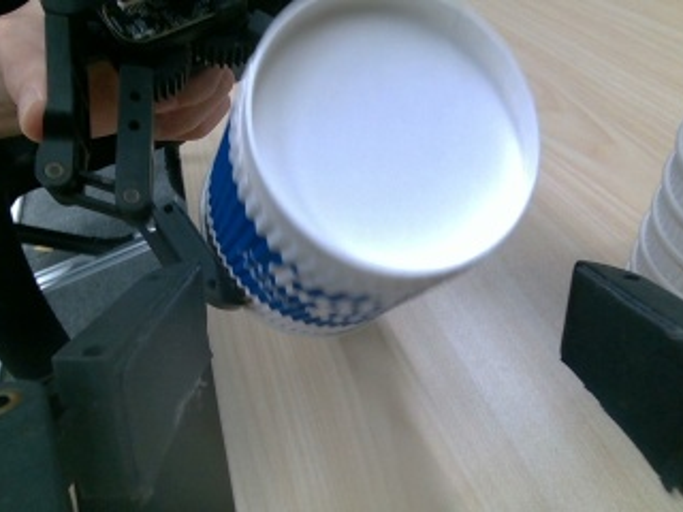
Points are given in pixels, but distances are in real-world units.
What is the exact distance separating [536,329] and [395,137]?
0.148 meters

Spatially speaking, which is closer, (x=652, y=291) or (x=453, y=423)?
(x=652, y=291)

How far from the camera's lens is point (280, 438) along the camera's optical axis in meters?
0.195

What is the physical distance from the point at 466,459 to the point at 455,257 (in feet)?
0.399

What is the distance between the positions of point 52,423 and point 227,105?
17.5 centimetres

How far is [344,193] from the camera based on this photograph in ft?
0.282

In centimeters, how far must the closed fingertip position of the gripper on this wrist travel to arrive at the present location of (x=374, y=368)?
10.5

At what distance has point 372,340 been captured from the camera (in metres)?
0.217

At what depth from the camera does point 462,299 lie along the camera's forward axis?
0.222 metres

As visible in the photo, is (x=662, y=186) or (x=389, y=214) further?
(x=662, y=186)

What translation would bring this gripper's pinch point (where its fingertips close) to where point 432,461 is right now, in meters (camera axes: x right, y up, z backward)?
(0.026, -0.073, -0.065)

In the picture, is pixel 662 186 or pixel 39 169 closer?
pixel 39 169

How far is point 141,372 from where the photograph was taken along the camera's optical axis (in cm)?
6.8

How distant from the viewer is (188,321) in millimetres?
86

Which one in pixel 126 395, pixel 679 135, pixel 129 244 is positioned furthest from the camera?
pixel 129 244

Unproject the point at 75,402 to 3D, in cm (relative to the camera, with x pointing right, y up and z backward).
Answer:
(-3.6, -2.0, -6.3)

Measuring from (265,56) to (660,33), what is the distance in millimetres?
380

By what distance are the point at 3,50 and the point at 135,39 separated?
61 mm

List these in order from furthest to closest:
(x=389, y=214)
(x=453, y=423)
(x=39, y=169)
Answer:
(x=453, y=423)
(x=39, y=169)
(x=389, y=214)

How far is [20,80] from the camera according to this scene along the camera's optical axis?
0.154 m

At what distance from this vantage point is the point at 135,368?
66 millimetres

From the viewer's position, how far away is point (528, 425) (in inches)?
7.03

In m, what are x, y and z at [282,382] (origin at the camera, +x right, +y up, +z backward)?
(-0.027, -0.058, -0.212)

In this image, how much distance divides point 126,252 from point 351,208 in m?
1.290

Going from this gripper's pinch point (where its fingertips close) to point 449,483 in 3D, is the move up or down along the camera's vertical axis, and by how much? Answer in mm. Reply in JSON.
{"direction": "down", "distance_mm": 78}

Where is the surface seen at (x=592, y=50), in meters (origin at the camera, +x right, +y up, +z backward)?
(0.187, 0.154, -0.343)

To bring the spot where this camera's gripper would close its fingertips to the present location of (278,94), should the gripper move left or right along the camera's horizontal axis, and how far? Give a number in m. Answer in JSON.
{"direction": "left", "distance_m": 0.021}
